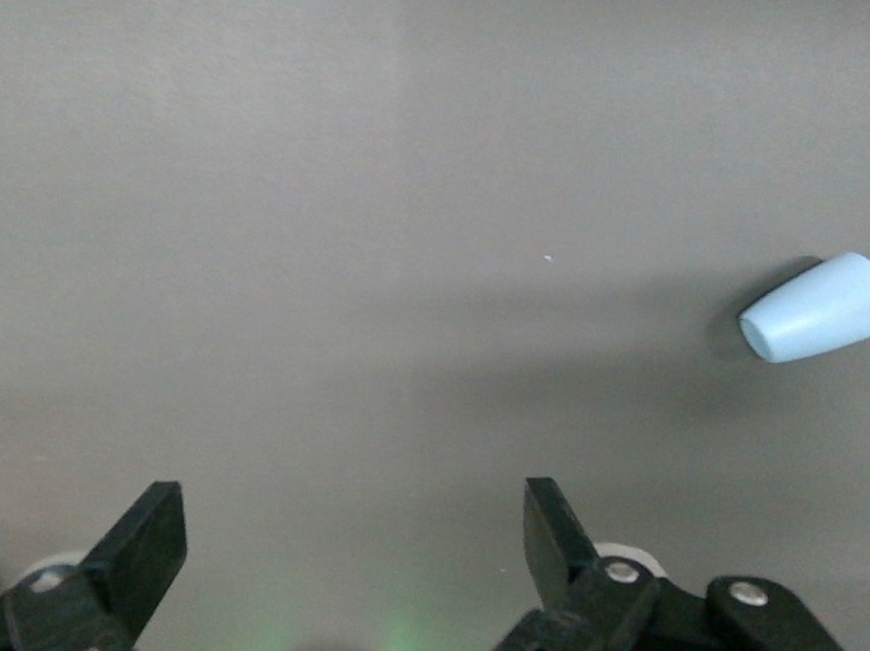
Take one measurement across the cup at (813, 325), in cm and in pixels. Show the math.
True size ≈ 7.2 cm
Edges: (797, 276), (822, 353)
Size in pixels = √((822 - 797)² + (353 - 276)²) = 81 px
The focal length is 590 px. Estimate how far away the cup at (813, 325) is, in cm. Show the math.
Distance from the camera = focal length × true size / size in pixels = 590 × 7.2 / 81 = 52.4 cm
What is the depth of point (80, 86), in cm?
50.8
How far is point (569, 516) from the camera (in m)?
0.127
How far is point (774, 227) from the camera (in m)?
0.556
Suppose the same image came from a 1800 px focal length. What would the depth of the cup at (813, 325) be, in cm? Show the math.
Distance from the camera = focal length × true size / size in pixels = 1800 × 7.2 / 81 = 160.0 cm
